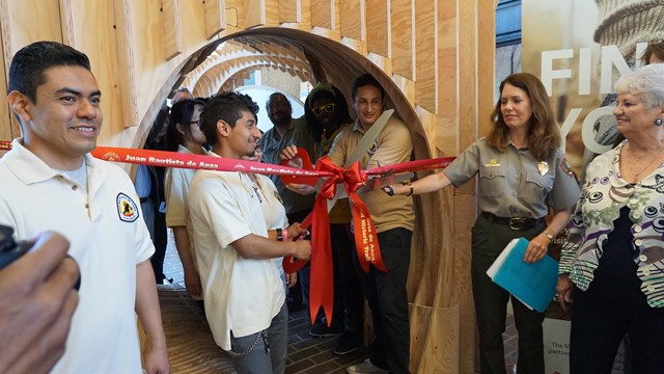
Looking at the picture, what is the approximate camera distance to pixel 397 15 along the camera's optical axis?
2652 millimetres

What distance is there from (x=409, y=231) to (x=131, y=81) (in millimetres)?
1799

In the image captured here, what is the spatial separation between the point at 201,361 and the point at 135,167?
115 centimetres

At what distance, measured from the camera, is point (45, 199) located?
3.81 ft

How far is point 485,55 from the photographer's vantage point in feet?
9.41

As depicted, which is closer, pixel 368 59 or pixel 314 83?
pixel 368 59

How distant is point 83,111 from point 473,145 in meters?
1.94

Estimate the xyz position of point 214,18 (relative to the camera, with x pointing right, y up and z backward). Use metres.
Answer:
(-0.49, 0.70, -1.91)

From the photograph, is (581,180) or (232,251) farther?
(581,180)

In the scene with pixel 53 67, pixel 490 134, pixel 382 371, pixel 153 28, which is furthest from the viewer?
pixel 382 371

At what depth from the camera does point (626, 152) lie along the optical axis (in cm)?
200

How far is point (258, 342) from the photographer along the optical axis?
73.4 inches

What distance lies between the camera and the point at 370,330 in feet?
11.7

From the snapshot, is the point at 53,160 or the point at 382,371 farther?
the point at 382,371

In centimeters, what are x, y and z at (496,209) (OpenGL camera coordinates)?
(84, -11, -237)

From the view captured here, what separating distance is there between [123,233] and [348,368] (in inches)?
88.8

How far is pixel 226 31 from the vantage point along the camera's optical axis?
202 cm

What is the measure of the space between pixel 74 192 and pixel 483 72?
7.99ft

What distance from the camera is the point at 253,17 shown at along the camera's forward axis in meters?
2.06

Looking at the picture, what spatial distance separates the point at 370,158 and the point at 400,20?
81cm

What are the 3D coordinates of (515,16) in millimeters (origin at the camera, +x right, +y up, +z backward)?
(2677, 2495, -6773)

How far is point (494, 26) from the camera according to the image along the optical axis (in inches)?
112

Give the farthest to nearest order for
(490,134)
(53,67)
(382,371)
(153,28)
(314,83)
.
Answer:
1. (314,83)
2. (382,371)
3. (490,134)
4. (153,28)
5. (53,67)
